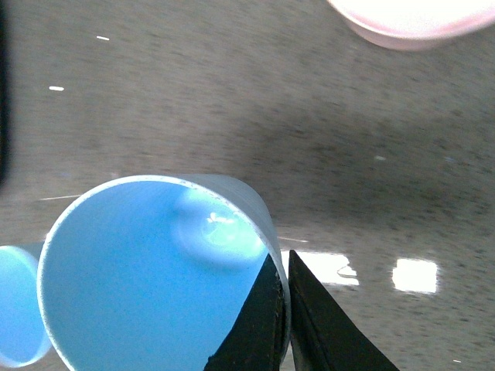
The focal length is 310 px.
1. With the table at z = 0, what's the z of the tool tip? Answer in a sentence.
I'd estimate 4.6 inches.
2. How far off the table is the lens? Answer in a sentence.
It's 8.3 inches up.
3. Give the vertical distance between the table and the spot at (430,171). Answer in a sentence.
Its height is 0.0 inches.
